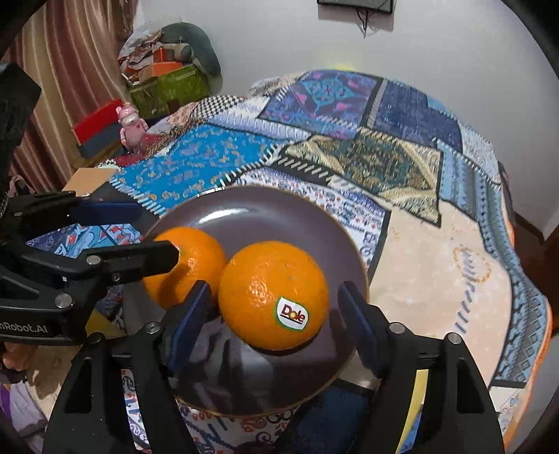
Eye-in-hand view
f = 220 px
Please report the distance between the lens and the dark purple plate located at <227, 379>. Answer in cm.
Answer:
It's roughly 12cm from the lens.
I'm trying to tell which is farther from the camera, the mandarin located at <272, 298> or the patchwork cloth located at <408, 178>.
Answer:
It's the patchwork cloth.
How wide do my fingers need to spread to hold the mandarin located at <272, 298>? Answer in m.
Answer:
I'd put it at 0.06m.
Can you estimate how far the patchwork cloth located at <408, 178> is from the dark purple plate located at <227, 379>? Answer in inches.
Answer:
I'd say 13in.
